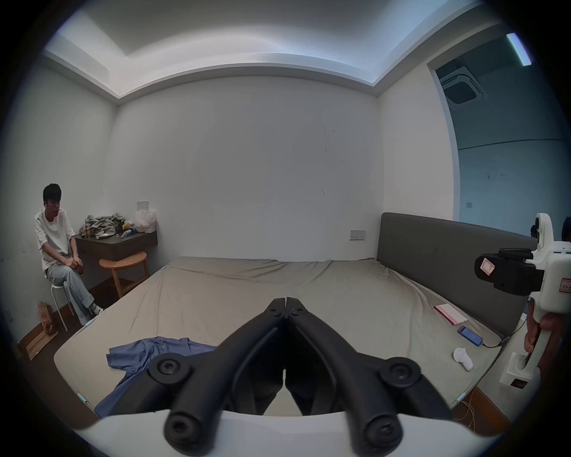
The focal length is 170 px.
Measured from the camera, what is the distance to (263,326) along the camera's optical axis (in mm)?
78

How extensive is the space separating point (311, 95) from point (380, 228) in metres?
1.511

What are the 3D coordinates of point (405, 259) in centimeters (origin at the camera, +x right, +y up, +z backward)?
(98.5, -25.0, -115.8)

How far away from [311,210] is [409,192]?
90.1 cm

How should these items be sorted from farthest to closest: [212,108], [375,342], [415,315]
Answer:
1. [212,108]
2. [415,315]
3. [375,342]

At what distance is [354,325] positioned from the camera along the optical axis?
2.143 ft

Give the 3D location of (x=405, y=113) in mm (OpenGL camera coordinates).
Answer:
(1099, 1059, -1056)

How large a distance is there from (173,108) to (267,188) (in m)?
1.379

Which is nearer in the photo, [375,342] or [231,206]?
[375,342]

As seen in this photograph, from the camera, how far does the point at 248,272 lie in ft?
3.968

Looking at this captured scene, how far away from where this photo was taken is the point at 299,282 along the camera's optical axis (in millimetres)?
1110

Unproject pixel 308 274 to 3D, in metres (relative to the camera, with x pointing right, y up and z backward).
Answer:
(0.172, -0.343, -1.250)

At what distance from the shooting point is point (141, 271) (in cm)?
104.4

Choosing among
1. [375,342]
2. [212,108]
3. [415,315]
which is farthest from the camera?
[212,108]

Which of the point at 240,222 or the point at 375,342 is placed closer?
the point at 375,342

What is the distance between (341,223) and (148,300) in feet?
5.245

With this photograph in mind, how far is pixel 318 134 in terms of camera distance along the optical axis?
4.580 ft

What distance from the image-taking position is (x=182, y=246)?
1.427 metres

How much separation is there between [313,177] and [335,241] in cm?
63.0

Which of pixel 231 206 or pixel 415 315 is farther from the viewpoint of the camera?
pixel 231 206

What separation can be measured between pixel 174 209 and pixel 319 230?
137.8 cm

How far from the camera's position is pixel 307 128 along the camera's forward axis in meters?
1.381

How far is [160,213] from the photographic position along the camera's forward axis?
136.1cm
